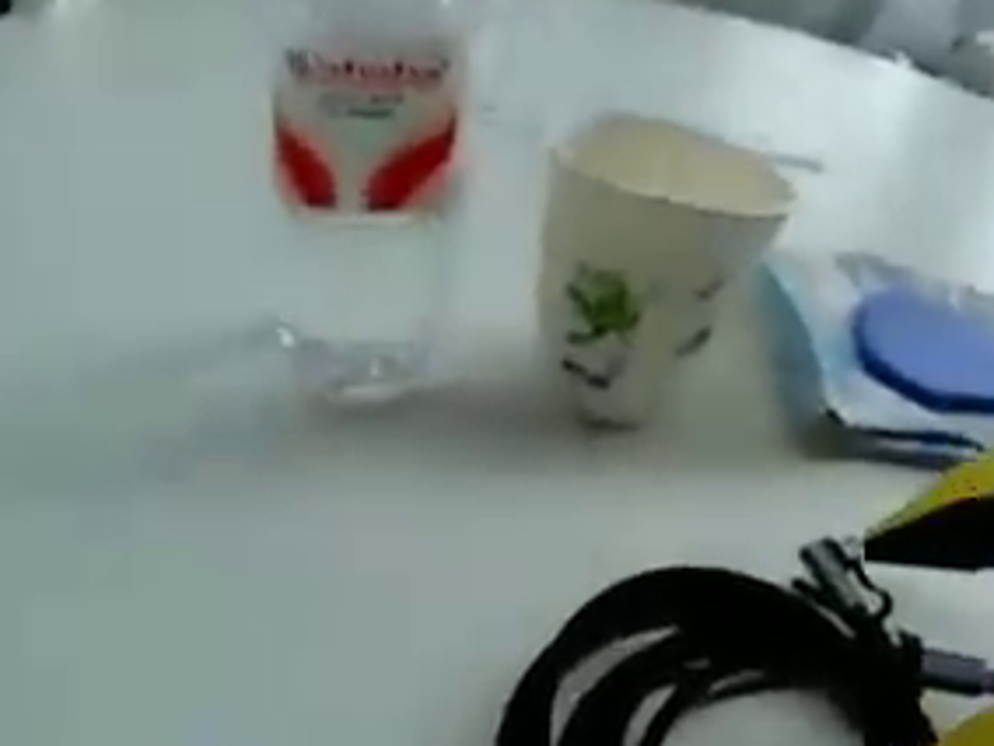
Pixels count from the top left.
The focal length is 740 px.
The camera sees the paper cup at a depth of 17.5 cm.
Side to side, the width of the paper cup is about 5.5 cm.
